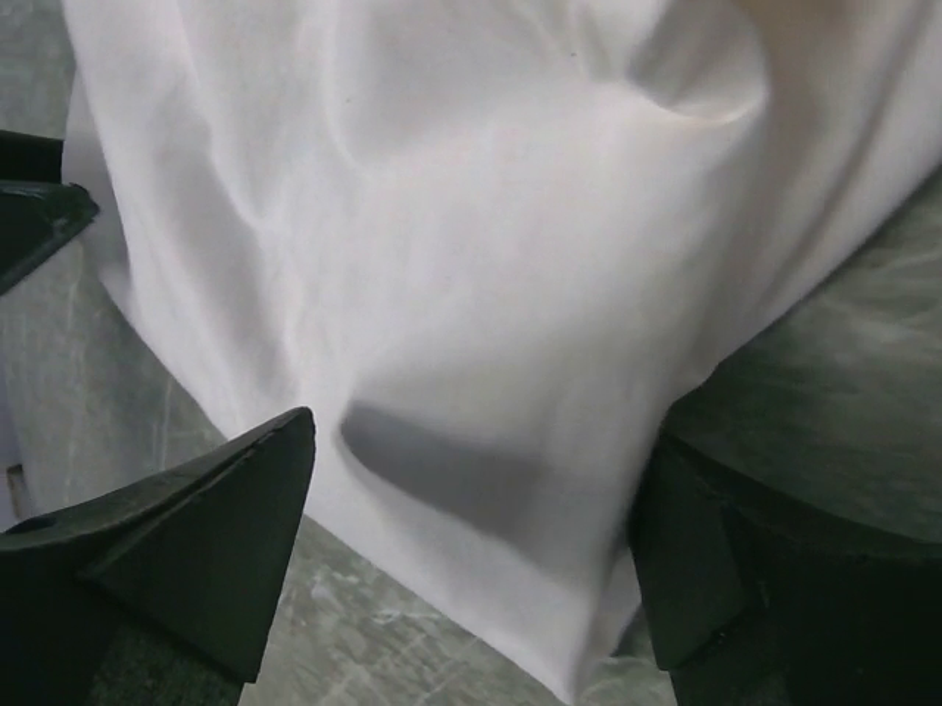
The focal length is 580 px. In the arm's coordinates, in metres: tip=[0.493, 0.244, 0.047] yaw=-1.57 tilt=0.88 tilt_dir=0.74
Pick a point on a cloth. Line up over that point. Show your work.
Cloth: pixel (479, 228)
Going straight down, the gripper lands at: (462, 421)
Gap right in the image ≈ 0.002 m
Gap up in the image ≈ 0.048 m
Image right, in the arm's axes = (cos(yaw), sin(yaw)) = (cos(-1.57), sin(-1.57)) = (0.001, -1.000)
Image up, in the arm's axes = (-sin(yaw), cos(yaw)) = (1.000, 0.001)
Move = gap right × image right + gap up × image up = 0.002 × (0.001, -1.000) + 0.048 × (1.000, 0.001) = (0.048, -0.002) m
Goal = tip + move = (0.493, 0.244) + (0.048, -0.002) = (0.541, 0.242) m
Length of the move = √(0.048² + (-0.002)²) = 0.048 m
Lined up to begin with (within 0.02 m)? 0.048 ≥ 0.02, so no
